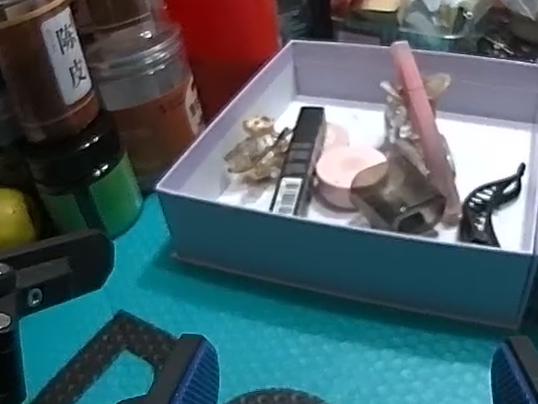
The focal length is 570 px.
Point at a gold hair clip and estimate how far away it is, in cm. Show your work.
Position in the image: (254, 138)
Edge pixels: (242, 183), (274, 122)
Apparent size = √((274 − 242)² + (183 − 122)²) = 69 px
Physical size ≈ 5.0 cm
Distance from the camera = focal length × physical size / apparent size = 570 × 5.0 / 69 = 41.3 cm
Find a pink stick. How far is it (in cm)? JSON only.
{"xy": [423, 111], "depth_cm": 38.5}
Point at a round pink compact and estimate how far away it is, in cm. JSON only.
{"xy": [342, 171], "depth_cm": 38.6}
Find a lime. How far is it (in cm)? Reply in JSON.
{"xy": [1, 219], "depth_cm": 34.1}
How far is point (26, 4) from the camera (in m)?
0.293
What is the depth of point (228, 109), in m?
0.399
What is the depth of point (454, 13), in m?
0.524
